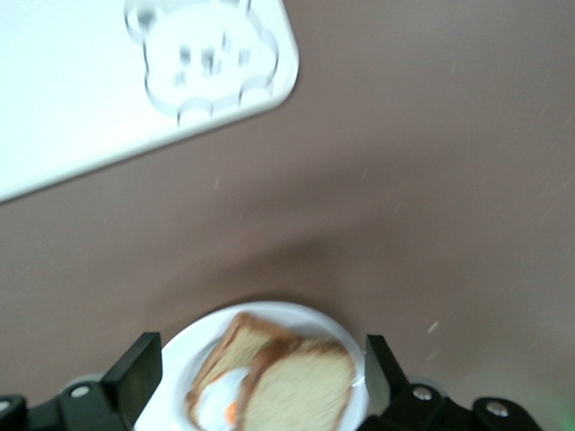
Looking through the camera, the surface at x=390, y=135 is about 337 mm away.
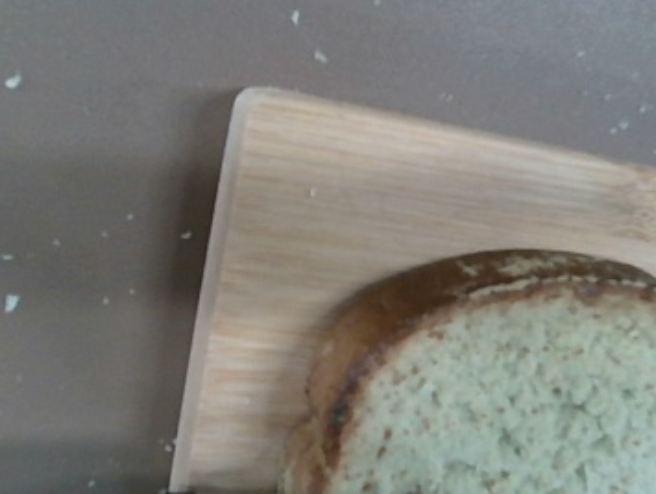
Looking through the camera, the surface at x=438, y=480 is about 152 mm away.
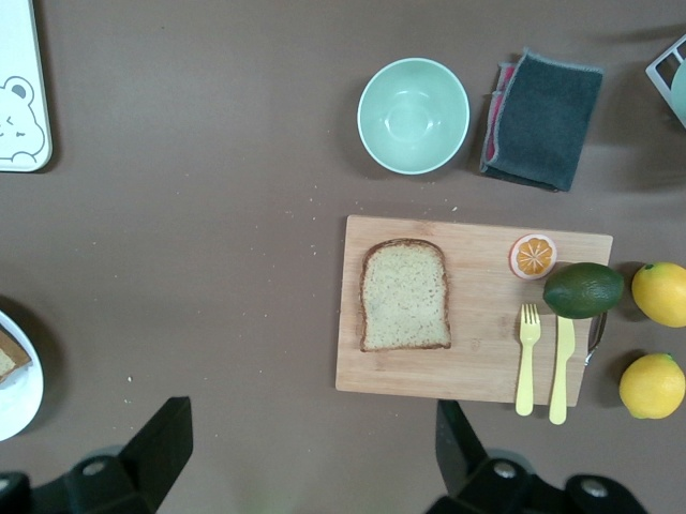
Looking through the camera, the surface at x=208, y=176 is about 515 mm away.
